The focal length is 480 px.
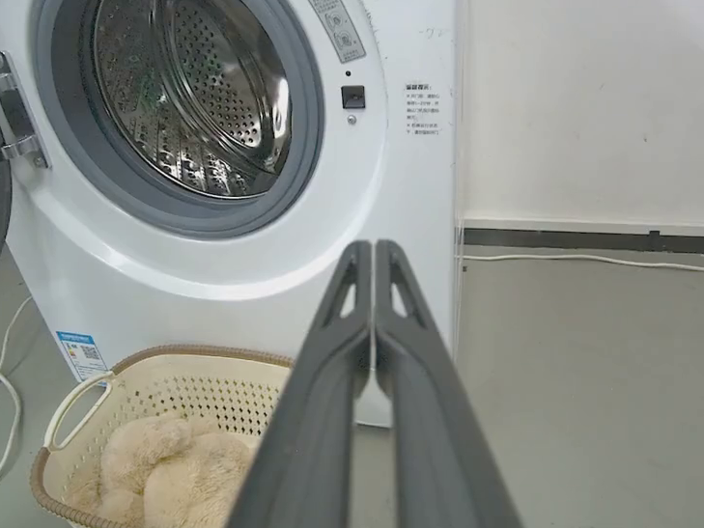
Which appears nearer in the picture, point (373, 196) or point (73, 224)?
point (373, 196)

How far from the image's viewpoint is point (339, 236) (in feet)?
1.732

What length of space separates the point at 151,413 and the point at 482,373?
0.504 m

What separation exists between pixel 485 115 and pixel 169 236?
2.128ft

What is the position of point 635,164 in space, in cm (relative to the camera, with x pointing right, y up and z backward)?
(55.7, 19.6, -90.5)

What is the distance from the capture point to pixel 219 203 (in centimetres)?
59.2

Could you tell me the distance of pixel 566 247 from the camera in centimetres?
103.3

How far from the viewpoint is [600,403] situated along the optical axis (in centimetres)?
70.7

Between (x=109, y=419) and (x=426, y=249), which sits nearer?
(x=426, y=249)

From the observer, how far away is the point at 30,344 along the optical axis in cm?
95.8

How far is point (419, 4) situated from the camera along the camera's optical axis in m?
0.367

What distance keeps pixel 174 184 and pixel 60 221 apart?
0.148 meters

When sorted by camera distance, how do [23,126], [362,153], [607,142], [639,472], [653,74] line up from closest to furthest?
[362,153] → [23,126] → [639,472] → [653,74] → [607,142]

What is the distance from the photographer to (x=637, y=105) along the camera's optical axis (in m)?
0.847

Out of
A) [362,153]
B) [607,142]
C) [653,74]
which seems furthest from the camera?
[607,142]

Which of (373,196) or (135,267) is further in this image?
(135,267)

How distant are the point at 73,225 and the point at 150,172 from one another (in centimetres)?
11.7

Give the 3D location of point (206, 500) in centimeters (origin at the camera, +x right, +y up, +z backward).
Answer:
(-15.8, -25.4, -53.2)

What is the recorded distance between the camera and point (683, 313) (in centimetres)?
83.9

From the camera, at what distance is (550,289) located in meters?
0.943

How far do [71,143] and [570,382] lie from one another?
772 millimetres

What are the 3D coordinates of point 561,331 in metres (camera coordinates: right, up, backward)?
(0.367, -0.118, -0.838)

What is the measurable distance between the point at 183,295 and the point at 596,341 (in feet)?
2.187
